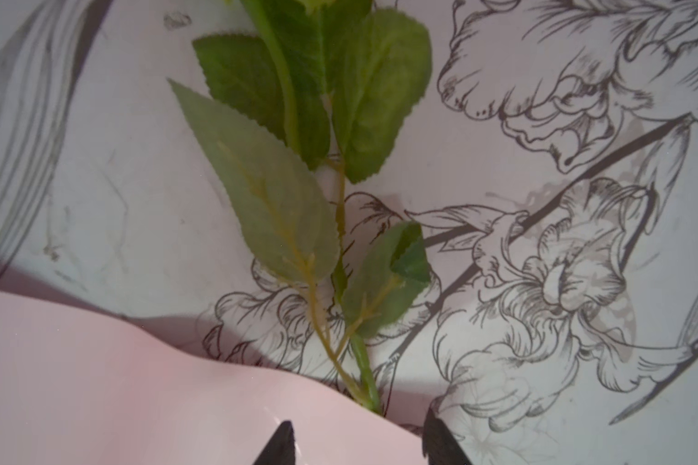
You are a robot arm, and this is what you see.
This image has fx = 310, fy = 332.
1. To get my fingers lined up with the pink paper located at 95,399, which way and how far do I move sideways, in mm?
98 mm to the left
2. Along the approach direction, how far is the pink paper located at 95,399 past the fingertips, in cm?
2.1 cm
